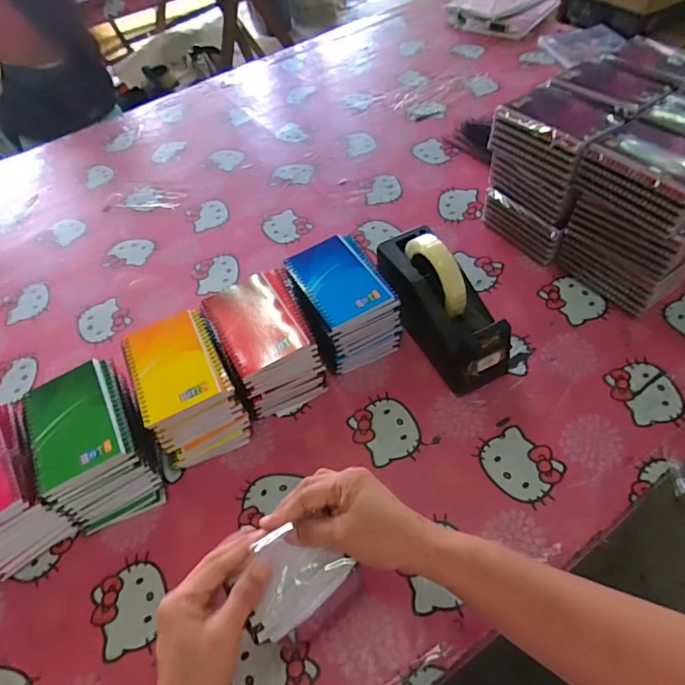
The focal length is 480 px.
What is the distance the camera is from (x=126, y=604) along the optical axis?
1.582ft

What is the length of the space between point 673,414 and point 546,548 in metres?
0.22

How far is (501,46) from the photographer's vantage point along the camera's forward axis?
1090mm

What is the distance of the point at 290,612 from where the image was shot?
0.35m

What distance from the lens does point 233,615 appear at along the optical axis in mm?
326

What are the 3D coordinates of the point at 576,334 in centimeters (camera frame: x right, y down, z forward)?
(30.0, -1.1, 61.4)

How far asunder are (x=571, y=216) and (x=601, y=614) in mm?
483

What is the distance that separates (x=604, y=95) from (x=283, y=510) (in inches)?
25.43

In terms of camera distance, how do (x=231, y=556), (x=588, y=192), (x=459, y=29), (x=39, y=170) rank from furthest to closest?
(x=459, y=29)
(x=39, y=170)
(x=588, y=192)
(x=231, y=556)

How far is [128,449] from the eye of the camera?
47.4 cm

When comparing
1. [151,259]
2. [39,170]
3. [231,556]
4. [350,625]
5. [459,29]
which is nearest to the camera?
[231,556]

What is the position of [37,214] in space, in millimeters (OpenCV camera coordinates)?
(-569, -239, 893)

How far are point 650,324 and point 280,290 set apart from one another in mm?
468

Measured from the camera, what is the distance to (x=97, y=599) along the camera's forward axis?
0.49m

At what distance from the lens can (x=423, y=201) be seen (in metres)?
0.80

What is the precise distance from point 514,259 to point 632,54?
1.065 ft

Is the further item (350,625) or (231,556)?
(350,625)

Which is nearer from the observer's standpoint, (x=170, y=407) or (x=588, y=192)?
(x=170, y=407)

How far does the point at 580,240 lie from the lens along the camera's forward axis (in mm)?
630

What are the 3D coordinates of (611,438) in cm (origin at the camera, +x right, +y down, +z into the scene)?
(30.0, 10.7, 53.3)

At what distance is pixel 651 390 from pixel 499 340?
7.82 inches

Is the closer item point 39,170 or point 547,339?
point 547,339

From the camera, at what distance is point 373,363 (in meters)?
0.61
